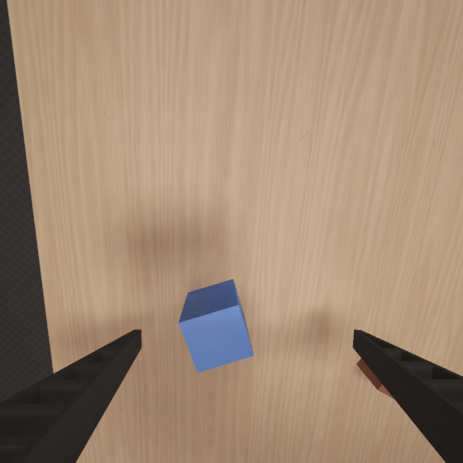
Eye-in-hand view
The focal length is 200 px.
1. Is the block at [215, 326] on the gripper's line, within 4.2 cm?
yes
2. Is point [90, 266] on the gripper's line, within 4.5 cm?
no
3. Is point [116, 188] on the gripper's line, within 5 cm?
no
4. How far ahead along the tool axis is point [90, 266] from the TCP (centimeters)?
~2.4 cm
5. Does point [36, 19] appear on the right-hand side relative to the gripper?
no
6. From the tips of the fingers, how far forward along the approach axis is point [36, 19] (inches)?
~0.5 in
